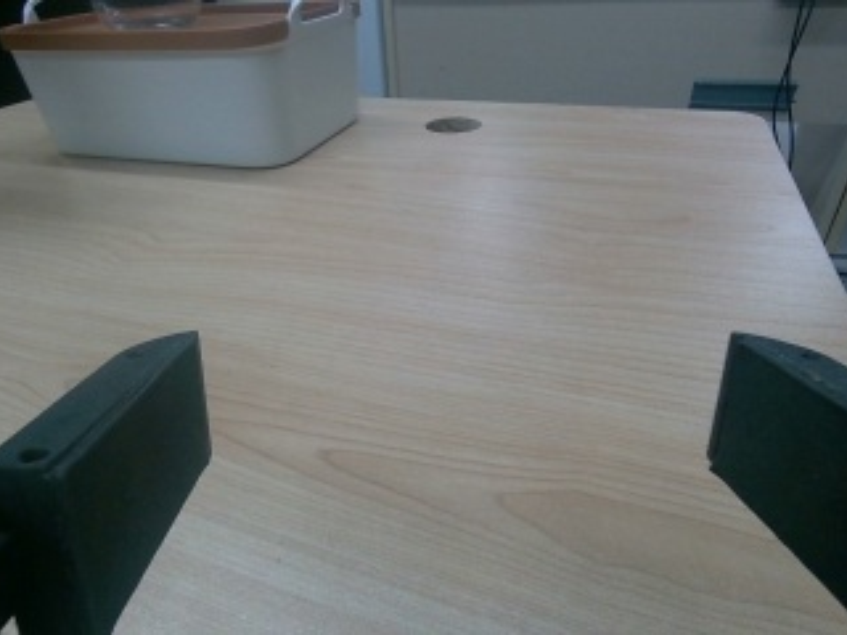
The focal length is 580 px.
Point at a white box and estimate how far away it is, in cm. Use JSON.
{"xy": [194, 107], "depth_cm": 51.0}
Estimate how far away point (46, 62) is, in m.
0.530
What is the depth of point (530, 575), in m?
0.181
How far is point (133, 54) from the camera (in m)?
0.495
